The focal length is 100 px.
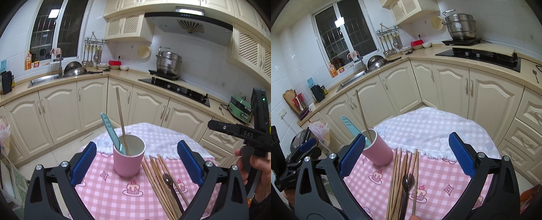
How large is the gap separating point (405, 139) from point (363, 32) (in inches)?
70.78

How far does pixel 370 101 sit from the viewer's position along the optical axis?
3.959ft

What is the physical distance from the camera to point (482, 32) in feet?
2.23

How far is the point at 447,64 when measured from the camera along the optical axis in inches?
29.87

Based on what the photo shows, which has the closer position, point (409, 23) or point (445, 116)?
point (445, 116)

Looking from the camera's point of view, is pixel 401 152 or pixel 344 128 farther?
pixel 344 128

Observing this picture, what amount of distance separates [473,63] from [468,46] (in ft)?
0.66

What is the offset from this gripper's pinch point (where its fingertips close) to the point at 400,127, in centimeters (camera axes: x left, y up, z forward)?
(2.8, -5.7, 29.2)

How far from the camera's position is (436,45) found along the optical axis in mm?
1403

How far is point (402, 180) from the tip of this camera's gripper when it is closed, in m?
0.20

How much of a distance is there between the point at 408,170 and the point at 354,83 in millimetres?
1057

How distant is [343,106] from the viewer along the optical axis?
1.05 metres

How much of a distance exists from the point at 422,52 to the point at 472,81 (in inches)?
33.55

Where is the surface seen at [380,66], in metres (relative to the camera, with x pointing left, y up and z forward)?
(0.341, 0.474, 1.218)

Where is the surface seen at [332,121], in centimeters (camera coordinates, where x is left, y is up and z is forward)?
(93.0, -21.2, 103.4)

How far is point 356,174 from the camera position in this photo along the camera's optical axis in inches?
11.06

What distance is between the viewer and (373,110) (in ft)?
4.16

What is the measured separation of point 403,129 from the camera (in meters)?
0.41

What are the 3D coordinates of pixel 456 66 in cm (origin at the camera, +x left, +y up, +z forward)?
(-36.3, 28.3, 68.2)

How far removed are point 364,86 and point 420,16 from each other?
1278 mm

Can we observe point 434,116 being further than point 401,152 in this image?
Yes

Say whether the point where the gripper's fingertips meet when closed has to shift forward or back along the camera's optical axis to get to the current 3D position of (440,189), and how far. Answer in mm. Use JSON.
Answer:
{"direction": "forward", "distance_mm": 61}

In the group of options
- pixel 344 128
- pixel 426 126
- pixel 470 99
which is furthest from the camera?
pixel 344 128

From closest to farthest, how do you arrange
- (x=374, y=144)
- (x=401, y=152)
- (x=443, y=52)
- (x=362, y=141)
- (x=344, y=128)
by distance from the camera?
(x=362, y=141) < (x=374, y=144) < (x=401, y=152) < (x=443, y=52) < (x=344, y=128)

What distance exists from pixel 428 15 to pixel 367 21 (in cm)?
99.1

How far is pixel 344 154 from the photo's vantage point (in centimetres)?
6.9

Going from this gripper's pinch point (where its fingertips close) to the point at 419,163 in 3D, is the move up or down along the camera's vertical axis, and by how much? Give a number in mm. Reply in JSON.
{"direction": "down", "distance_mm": 141}
